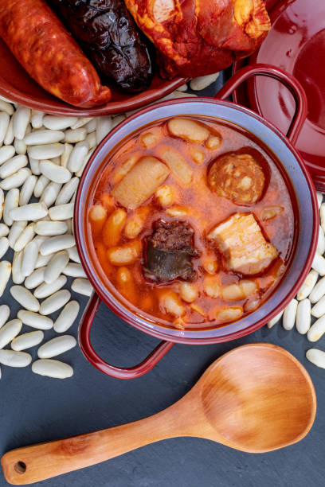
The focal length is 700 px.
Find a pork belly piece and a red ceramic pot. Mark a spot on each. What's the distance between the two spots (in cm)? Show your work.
Pork belly piece: pixel (243, 244), depth ≈ 37.6 cm
Red ceramic pot: pixel (301, 217), depth ≈ 37.9 cm
Offset across the image ≈ 3.5 cm
Depth offset = 37.9 - 37.6 = 0.3 cm
Total distance = √(offset across the image² + depth offset²) = √(3.5² + 0.3²) = 3.5 cm
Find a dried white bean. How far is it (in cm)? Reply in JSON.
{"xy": [52, 368], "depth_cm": 41.9}
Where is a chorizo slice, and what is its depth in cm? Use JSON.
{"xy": [236, 178], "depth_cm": 36.7}
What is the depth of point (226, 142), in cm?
38.1
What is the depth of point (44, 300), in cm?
42.6
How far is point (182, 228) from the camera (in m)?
0.374
